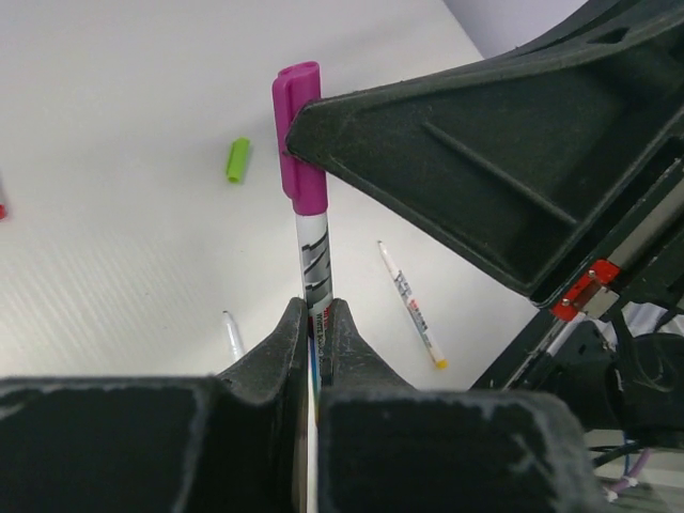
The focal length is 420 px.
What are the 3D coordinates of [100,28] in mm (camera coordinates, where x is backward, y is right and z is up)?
(-351, -204, 196)

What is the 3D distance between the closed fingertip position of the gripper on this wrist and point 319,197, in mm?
45

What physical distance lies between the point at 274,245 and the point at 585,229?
0.892 feet

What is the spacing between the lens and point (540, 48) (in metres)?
0.110

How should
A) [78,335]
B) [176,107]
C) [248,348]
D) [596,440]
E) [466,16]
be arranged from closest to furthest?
[78,335] < [248,348] < [176,107] < [596,440] < [466,16]

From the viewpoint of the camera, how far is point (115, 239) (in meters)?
0.303

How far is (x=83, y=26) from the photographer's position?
346 mm

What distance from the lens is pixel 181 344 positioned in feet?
0.978

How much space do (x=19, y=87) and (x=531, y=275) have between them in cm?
37.5

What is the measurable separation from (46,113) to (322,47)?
0.897ft

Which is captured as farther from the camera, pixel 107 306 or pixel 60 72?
pixel 60 72

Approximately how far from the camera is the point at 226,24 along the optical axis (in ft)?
1.338

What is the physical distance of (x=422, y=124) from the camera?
0.348 feet

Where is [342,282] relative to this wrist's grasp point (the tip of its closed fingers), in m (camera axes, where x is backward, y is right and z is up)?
(-0.221, 0.000, -0.002)

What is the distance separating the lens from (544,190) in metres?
0.111

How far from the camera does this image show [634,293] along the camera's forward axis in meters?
0.111

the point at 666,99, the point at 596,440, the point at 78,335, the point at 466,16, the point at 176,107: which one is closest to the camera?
the point at 666,99

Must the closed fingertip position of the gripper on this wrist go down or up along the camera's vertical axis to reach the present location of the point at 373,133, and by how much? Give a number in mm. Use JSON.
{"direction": "up", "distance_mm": 51}

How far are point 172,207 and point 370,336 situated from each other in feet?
0.637

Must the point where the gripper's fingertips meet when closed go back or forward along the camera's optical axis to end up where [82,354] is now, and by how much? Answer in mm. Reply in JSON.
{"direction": "forward", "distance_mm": 122}

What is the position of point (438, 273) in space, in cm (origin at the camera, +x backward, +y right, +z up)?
(-41.8, 9.8, -1.4)

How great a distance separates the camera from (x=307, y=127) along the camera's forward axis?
10.8cm

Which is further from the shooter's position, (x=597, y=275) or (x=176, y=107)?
(x=176, y=107)

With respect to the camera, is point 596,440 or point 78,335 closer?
point 78,335

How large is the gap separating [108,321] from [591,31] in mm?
302

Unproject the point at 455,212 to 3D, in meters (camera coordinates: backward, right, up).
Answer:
(-0.115, 0.032, 0.013)

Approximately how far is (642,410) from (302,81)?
1.232 ft
